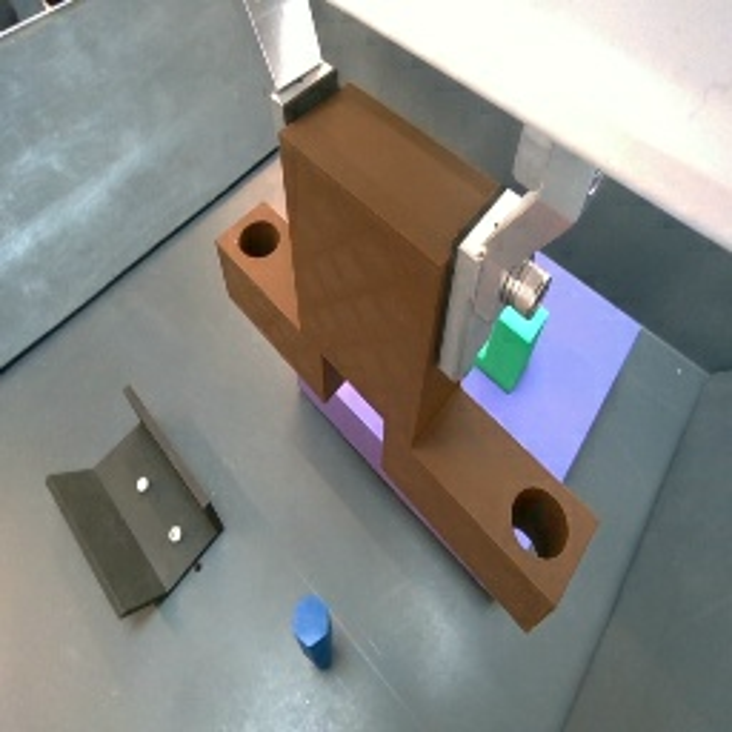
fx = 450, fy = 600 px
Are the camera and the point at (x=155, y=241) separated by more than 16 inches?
yes
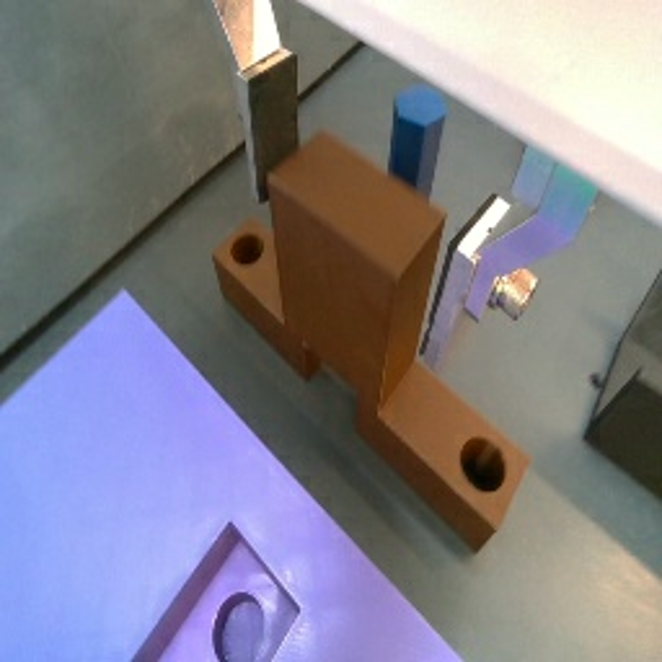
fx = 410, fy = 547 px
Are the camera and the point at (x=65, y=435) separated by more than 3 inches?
yes
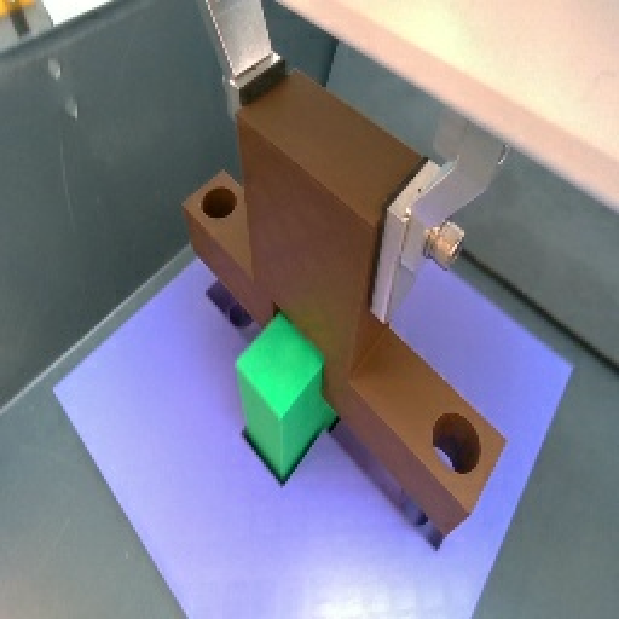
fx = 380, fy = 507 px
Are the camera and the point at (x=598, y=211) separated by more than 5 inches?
yes
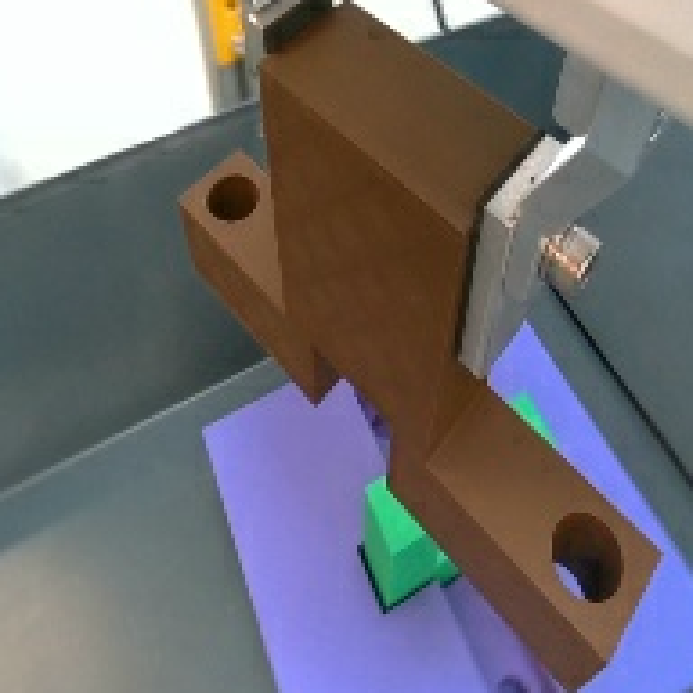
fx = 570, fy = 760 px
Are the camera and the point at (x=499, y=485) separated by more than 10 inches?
no
